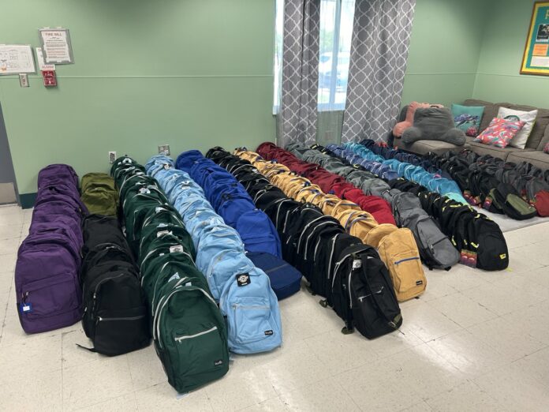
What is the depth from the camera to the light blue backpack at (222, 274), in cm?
229.5
